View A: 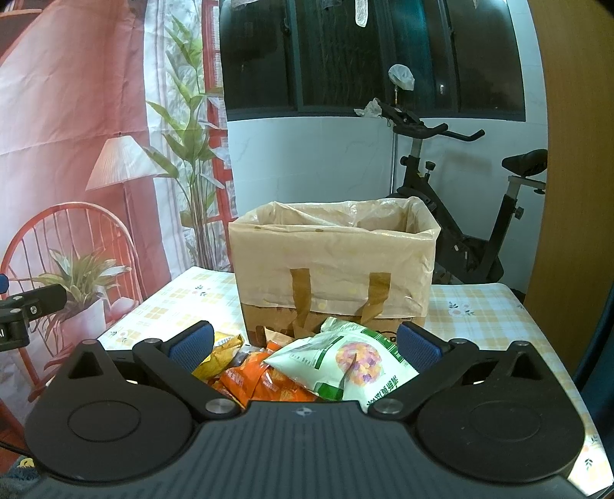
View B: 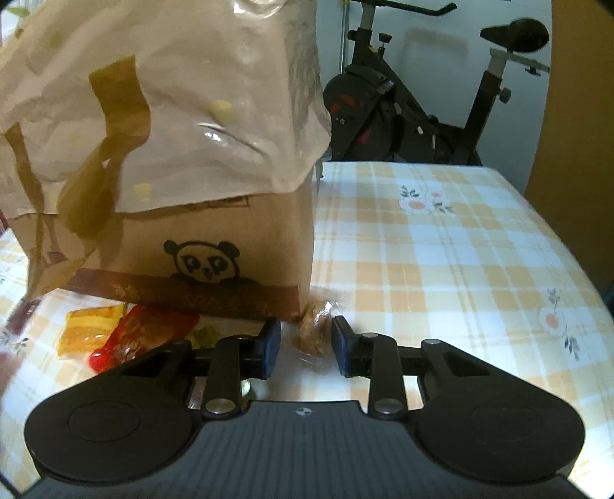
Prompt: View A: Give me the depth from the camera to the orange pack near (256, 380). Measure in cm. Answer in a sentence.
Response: The depth at the orange pack near (256, 380) is 32.9 centimeters.

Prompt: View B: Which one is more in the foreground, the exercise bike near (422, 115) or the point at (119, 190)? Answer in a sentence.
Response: Weighing the exercise bike near (422, 115) against the point at (119, 190) for camera distance, the nearer is the point at (119, 190).

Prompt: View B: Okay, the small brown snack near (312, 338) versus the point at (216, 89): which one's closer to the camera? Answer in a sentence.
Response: Between the small brown snack near (312, 338) and the point at (216, 89), the one more in the foreground is the point at (216, 89).

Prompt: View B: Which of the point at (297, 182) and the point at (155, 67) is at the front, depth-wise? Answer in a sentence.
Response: For the point at (297, 182) versus the point at (155, 67), closer to the camera is the point at (155, 67).

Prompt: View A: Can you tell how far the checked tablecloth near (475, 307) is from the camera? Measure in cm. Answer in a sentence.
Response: The checked tablecloth near (475, 307) sits 52.8 centimeters from the camera.

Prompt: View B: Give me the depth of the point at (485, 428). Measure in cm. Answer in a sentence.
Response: The point at (485, 428) has a depth from the camera of 4.2 centimeters.

